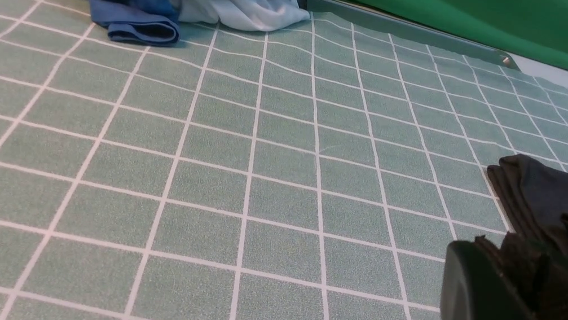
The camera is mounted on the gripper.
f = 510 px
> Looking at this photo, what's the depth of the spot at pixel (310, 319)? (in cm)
approximately 27.3 cm
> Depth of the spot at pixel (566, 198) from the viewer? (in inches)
approximately 16.2 in
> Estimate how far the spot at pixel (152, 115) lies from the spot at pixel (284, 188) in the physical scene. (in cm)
approximately 11.5 cm
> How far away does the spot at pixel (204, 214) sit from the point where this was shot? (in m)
approximately 0.315 m
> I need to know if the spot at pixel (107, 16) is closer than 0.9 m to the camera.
yes
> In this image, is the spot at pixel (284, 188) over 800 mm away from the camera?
no
